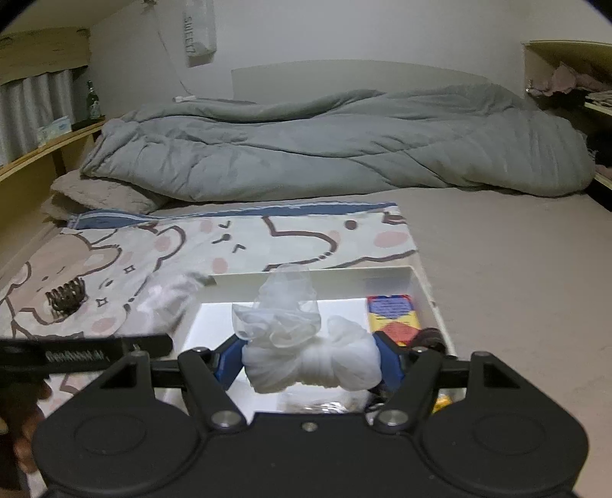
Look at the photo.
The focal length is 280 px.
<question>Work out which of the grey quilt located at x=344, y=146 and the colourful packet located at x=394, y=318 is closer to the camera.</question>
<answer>colourful packet</answer>
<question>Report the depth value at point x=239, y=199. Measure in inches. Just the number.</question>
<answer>29.8</answer>
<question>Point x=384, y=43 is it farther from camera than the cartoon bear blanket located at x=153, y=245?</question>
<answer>yep</answer>
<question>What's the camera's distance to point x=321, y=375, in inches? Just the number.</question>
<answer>4.7</answer>
